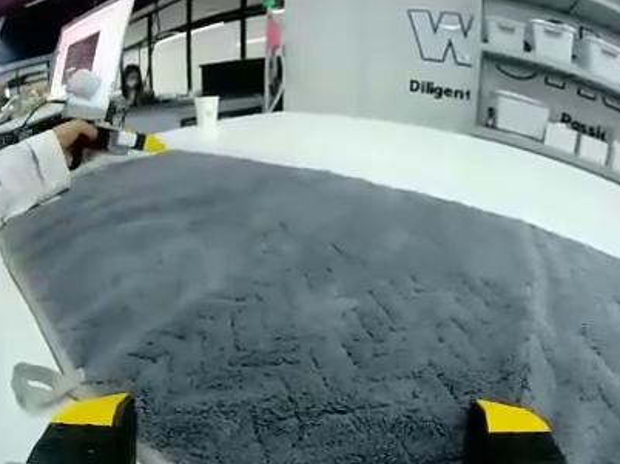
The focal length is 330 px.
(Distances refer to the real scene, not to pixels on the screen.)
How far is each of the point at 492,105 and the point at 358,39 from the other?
4.124 ft

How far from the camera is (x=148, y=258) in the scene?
0.673ft

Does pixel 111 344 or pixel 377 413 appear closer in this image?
pixel 377 413

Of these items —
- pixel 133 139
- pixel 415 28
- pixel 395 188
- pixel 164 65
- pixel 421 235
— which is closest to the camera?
pixel 421 235

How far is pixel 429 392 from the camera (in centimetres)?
11.6

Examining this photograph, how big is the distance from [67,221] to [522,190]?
58.7cm

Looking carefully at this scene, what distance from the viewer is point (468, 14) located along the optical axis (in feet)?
6.484

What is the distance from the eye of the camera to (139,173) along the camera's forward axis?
1.337 feet

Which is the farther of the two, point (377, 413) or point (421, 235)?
point (421, 235)

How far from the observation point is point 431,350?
138 mm

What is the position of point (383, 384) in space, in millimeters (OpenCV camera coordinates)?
(31, 62, 121)

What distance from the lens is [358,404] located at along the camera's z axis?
112mm

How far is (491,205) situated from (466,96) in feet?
8.046

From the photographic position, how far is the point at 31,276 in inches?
6.90

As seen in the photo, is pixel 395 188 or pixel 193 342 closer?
pixel 193 342

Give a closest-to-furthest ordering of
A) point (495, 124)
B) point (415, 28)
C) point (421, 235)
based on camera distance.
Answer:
point (421, 235)
point (495, 124)
point (415, 28)

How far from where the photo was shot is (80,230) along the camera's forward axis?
0.800 feet

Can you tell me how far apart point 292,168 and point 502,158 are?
0.541 m

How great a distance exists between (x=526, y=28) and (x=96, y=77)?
7.736ft

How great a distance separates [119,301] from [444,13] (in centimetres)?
291.8

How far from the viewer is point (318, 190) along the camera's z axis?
335 millimetres

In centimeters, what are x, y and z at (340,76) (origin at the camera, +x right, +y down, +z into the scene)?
(27.8, -138.0, 265.4)

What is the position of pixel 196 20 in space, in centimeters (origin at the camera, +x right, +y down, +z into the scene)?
(-154.6, -305.6, 374.6)
